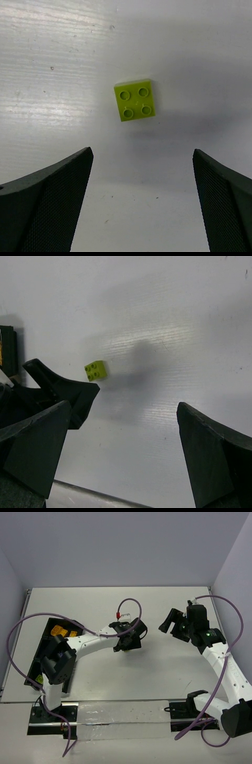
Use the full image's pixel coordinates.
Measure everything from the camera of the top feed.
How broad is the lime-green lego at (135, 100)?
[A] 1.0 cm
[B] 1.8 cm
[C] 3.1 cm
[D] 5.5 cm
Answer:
C
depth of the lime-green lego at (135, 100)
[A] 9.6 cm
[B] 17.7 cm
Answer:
B
